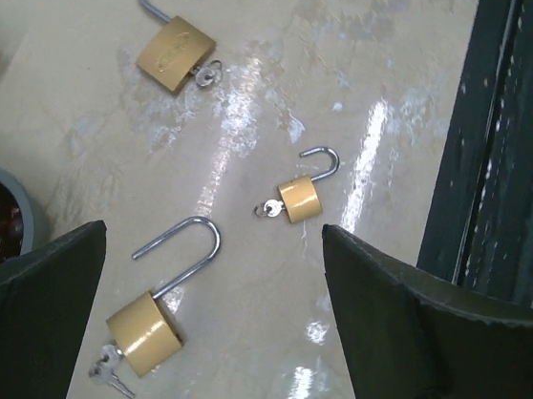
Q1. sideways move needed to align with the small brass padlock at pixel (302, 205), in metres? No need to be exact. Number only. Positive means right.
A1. +0.07

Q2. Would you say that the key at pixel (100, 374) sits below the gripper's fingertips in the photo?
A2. yes

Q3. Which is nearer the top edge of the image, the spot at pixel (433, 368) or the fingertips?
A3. the fingertips

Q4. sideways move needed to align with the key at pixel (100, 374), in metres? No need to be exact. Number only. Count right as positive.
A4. -0.11

